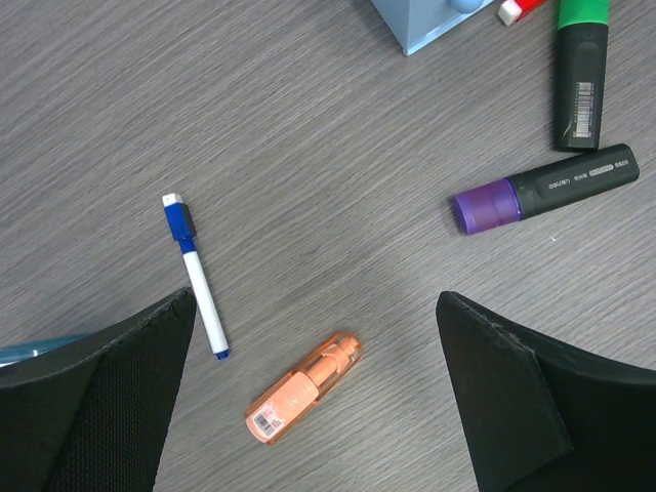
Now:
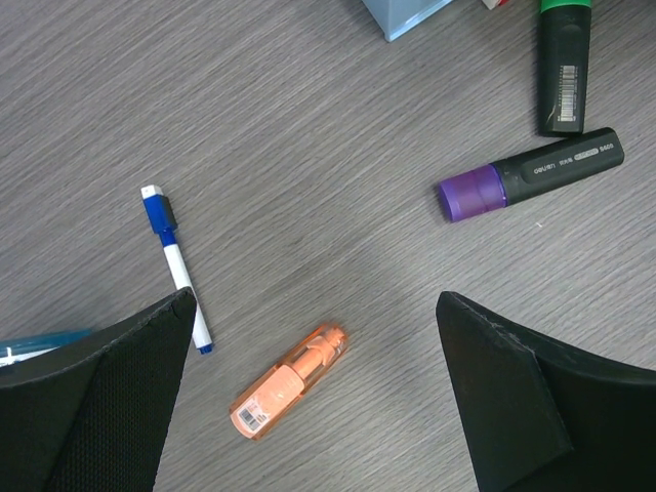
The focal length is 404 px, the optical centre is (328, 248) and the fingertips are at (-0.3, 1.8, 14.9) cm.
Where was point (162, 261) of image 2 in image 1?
[181, 267]
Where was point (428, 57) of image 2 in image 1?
[445, 72]
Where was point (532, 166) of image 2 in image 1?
[547, 181]
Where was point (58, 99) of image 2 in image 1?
[83, 108]
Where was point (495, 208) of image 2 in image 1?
[509, 222]
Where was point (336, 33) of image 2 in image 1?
[355, 46]
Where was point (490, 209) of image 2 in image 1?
[504, 223]
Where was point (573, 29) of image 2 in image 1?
[590, 46]
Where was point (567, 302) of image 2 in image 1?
[580, 316]
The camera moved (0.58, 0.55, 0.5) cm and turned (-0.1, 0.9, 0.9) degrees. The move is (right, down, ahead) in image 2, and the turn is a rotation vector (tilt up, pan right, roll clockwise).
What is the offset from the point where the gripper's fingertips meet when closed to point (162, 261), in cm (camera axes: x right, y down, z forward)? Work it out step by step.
Same point in image 1: (181, 267)
Lens distortion: small
Corrected for the turn = (181, 267) rotated by (0.1, -0.9, -0.9) degrees = (174, 269)
Disparity in x = 174 − 162 = 12 px
Pixels from centre = 174 − 328 = -154 px
Depth = (focal length × move right − pixels from centre × move ahead) ÷ disparity = (404 × 0.58 − (-154) × 0.5) ÷ 12 = (234.32 − (-77)) ÷ 12 = 311.32 ÷ 12 = 25.9 cm
Right of the camera = (x − centre x) × depth ÷ focal length = (162 − 328) × 25.9 ÷ 404 = -10.6 cm
Down from the camera = (y − centre y) × depth ÷ focal length = (261 − 248) × 25.9 ÷ 404 = 0.8 cm
Offset = (right, down, depth) − fingertips = (-10.6, 0.8, 25.9) − (-0.3, 1.8, 14.9) = (-10.3, -1.0, 11.0) cm
Between the fingers? no
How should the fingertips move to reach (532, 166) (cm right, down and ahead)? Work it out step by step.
Same point in image 1: (547, 181)
Lens distortion: small
Corrected for the turn = (547, 181) rotated by (0.1, -0.9, -0.9) degrees = (538, 177)
Disparity in y = 177 − 166 = 11 px
Pixels from centre = 177 − 248 = -71 px
Depth = (focal length × move down − pixels from centre × move ahead) ÷ disparity = (404 × 0.55 − (-71) × 0.5) ÷ 11 = (222.2 − (-35.5)) ÷ 11 = 257.7 ÷ 11 = 23.4 cm
Right of the camera = (x − centre x) × depth ÷ focal length = (532 − 328) × 23.4 ÷ 404 = 11.8 cm
Down from the camera = (y − centre y) × depth ÷ focal length = (166 − 248) × 23.4 ÷ 404 = -4.7 cm
Offset = (right, down, depth) − fingertips = (11.8, -4.7, 23.4) − (-0.3, 1.8, 14.9) = (12.1, -6.5, 8.5) cm
Between the fingers? no
